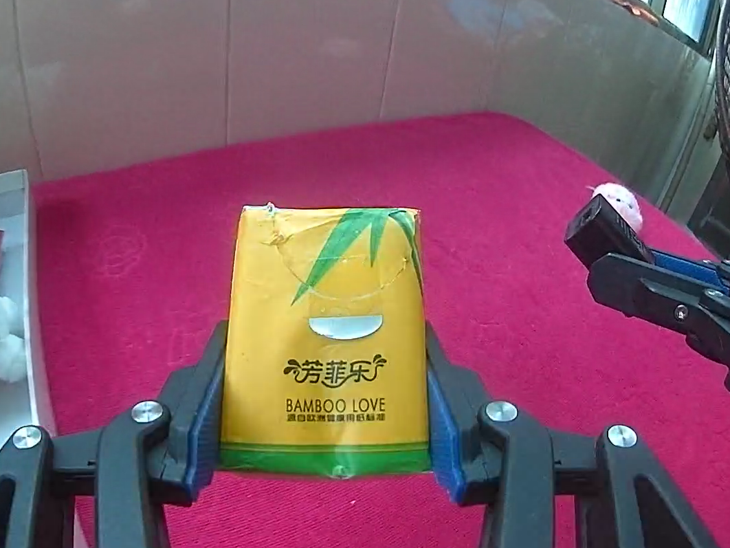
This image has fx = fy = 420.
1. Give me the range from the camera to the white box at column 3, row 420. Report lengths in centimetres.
about 16.6 cm
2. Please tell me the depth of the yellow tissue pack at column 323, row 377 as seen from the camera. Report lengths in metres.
about 0.092 m
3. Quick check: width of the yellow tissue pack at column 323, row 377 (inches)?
about 1.9 in
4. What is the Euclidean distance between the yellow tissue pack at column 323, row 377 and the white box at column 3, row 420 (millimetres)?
about 209 mm
